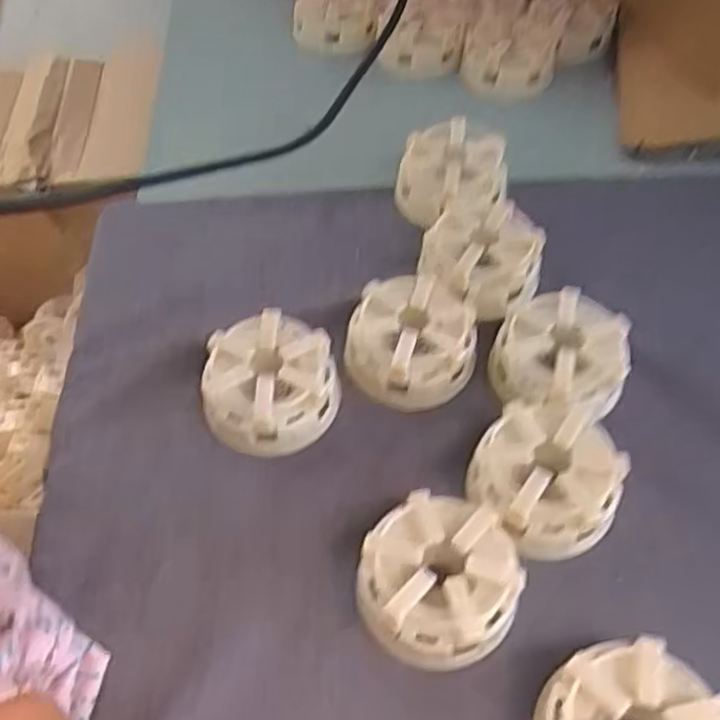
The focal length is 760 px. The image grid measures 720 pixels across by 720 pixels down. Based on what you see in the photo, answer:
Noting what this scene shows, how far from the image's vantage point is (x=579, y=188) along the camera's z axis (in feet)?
1.574

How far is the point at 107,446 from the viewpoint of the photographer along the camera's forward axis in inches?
14.83

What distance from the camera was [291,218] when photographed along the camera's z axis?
1.499 feet

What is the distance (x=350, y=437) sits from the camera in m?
0.374

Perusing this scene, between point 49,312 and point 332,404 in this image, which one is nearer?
point 332,404

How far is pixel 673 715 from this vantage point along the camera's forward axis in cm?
27.4

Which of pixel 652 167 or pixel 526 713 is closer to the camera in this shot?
pixel 526 713

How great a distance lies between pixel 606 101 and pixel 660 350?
0.226 metres

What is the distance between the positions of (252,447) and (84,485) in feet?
0.268

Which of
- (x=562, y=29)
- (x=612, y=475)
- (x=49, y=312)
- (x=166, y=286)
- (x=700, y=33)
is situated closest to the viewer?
(x=612, y=475)

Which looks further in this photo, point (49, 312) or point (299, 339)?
point (49, 312)

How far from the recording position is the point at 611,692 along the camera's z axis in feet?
0.907

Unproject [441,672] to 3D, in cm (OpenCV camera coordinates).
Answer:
(3.3, 12.8, 31.0)

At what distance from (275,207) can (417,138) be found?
0.097 metres

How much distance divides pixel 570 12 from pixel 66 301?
804 millimetres

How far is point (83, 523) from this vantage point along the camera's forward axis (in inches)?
13.74

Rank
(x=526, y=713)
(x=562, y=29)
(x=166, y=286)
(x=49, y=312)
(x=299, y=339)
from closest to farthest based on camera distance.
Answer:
(x=526, y=713), (x=299, y=339), (x=166, y=286), (x=562, y=29), (x=49, y=312)

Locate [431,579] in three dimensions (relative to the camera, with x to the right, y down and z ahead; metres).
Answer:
(0.029, 0.088, 0.305)

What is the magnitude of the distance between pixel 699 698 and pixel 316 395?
19.7 centimetres

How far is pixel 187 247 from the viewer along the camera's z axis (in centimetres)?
45.1

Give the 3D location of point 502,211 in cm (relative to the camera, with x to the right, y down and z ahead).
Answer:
(8.0, -8.3, 42.7)

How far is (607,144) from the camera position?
50.9cm

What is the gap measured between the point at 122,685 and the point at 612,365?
0.258 meters
